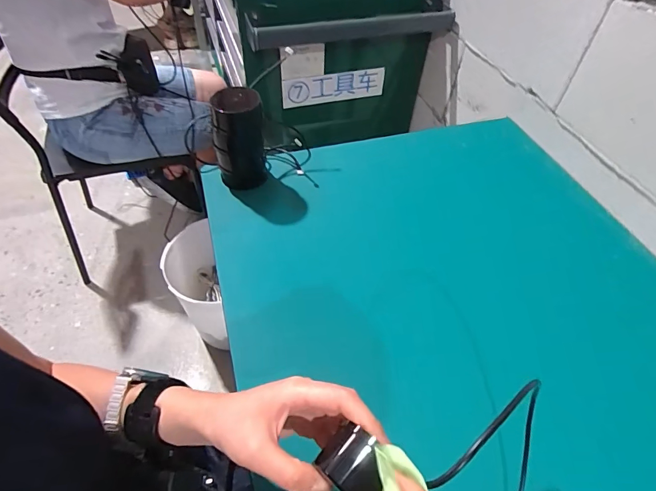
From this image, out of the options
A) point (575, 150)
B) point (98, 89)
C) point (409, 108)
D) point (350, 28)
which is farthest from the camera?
point (409, 108)

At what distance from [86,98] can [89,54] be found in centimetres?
10.4

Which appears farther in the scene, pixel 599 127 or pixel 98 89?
pixel 98 89

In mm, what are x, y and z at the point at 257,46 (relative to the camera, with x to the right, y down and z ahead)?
(-143, -406, 809)

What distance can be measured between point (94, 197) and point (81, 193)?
48 millimetres

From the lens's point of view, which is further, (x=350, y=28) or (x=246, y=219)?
(x=350, y=28)

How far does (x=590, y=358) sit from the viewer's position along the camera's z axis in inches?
18.77

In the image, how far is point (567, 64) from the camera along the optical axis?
646 millimetres

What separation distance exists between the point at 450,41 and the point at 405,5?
0.428 feet

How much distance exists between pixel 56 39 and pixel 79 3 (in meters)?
0.10

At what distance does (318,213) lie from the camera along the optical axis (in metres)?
0.61

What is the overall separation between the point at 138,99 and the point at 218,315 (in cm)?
62.7

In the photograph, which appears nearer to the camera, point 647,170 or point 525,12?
point 647,170

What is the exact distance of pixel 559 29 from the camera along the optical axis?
25.40 inches

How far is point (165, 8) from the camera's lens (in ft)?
7.59

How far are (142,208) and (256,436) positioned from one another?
1574 millimetres

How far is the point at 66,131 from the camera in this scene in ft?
3.32

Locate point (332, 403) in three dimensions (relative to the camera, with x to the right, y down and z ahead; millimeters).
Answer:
(3, 106, 266)

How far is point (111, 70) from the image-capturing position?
1023 mm

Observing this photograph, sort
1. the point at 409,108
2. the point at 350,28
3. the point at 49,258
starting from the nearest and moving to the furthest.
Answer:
the point at 350,28 → the point at 409,108 → the point at 49,258

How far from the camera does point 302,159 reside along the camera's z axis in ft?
2.27

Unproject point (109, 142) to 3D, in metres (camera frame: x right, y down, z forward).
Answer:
(-0.577, -0.273, 1.048)

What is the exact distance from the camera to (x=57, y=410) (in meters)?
0.25
